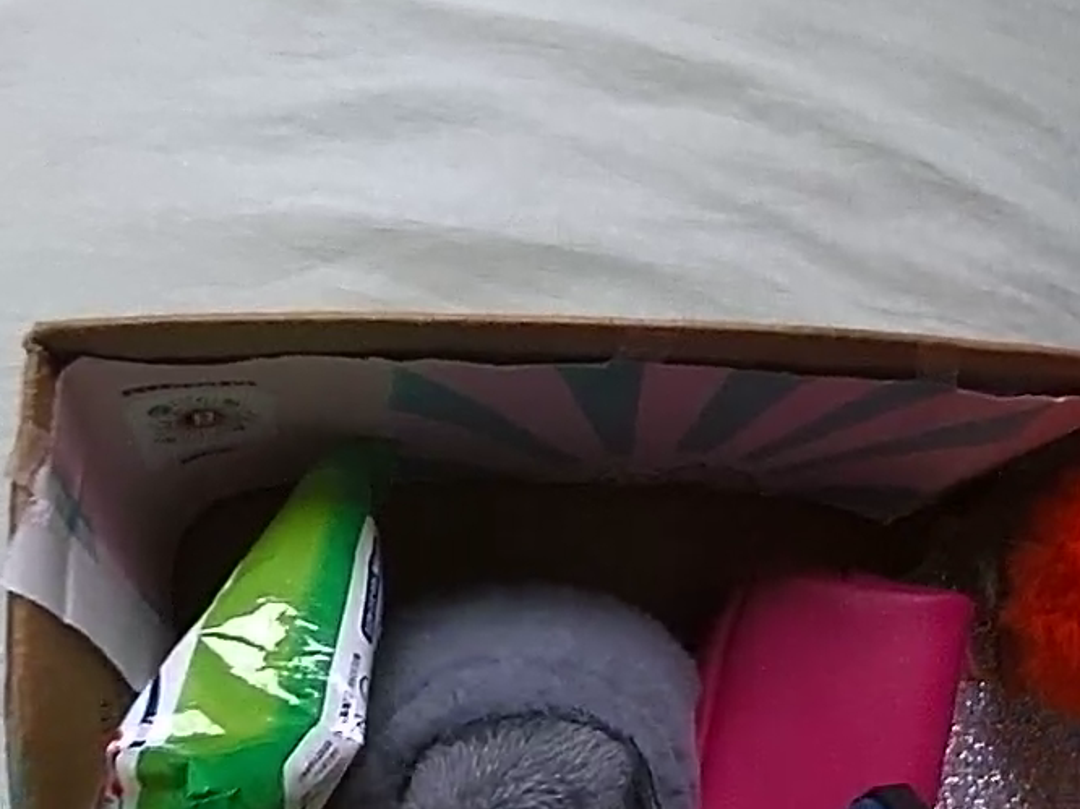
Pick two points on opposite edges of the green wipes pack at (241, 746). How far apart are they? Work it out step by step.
True span ≈ 3.5 cm
Edges: (146, 688), (327, 799)
Span in the image = √((327 − 146)² + (799 − 688)²) = 212 px
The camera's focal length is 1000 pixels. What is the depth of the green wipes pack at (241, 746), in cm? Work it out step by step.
Distance = focal length × true span / span in the image = 1000 × 3.5 / 212 = 16.5 cm
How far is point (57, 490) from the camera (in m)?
0.158
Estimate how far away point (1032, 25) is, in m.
0.311
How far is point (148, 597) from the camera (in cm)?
20.4
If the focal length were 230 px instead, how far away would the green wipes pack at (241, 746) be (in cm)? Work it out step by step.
Distance = focal length × true span / span in the image = 230 × 3.5 / 212 = 3.8 cm
